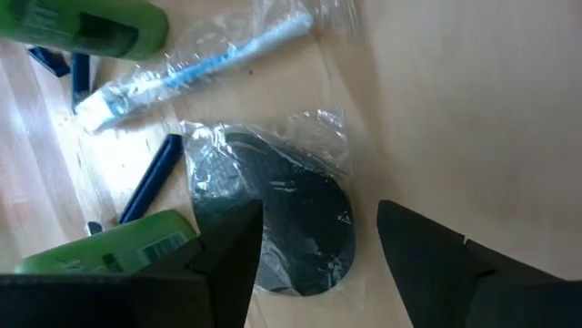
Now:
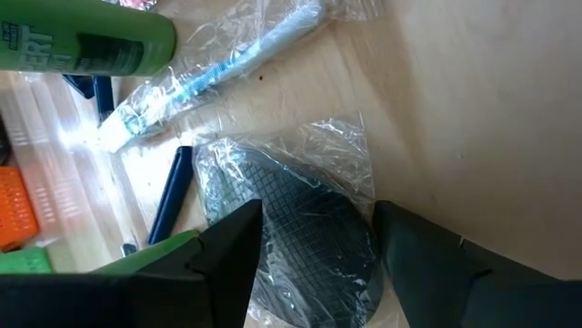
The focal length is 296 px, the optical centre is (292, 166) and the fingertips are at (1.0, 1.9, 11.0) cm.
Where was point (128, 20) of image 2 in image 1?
[128, 7]
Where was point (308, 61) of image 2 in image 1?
[295, 62]
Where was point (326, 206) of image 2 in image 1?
[311, 183]
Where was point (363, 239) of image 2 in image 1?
[341, 209]
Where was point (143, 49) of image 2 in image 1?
[137, 35]
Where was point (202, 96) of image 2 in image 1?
[194, 83]
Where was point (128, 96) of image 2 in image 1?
[112, 78]
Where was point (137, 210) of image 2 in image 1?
[106, 192]
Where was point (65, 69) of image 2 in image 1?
[61, 45]
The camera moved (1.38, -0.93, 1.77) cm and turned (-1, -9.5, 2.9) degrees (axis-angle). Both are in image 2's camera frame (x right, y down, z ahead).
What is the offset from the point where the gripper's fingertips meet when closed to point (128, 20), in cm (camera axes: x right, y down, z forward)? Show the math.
Same point in image 1: (128, 7)
Lens distortion: small
Without the rotation = (128, 7) rotated by (1, 9.5, -2.9) degrees = (179, 19)
Shift in x = 179 − 128 = 51 px
Pixels from centre = 179 − 292 = -113 px
Depth = (focal length × move right − pixels from centre × move ahead) / shift = (296 × 1.38 − (-113) × 1.77) / 51 = (408.48 − (-200.01)) / 51 = 608.49 / 51 = 11.9 cm
Right of the camera ≈ -6.7 cm
Down from the camera ≈ -6.0 cm
From the fingertips = (right, down, depth) − fingertips = (-6.7, -6.0, 11.9) − (1.0, 1.9, 11.0) = (-7.7, -7.9, 0.9) cm
Between the fingers? no
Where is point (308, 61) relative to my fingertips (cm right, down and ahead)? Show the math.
Same point in image 1: (295, 62)
Lens distortion: small
Without the rotation = (295, 62) rotated by (1, 9.5, -2.9) degrees = (339, 53)
Shift in x = 339 − 308 = 31 px
Pixels from centre = 339 − 292 = 47 px
Depth = (focal length × move right − pixels from centre × move ahead) / shift = (296 × 1.38 − 47 × 1.77) / 31 = (408.48 − 83.19) / 31 = 325.29 / 31 = 10.5 cm
Right of the camera = (x − centre x) × depth / focal length = (308 − 292) × 10.5 / 296 = 0.6 cm
Down from the camera = (y − centre y) × depth / focal length = (61 − 166) × 10.5 / 296 = -3.7 cm
From the fingertips = (right, down, depth) − fingertips = (0.6, -3.7, 10.5) − (1.0, 1.9, 11.0) = (-0.4, -5.6, -0.5) cm
Between the fingers? no
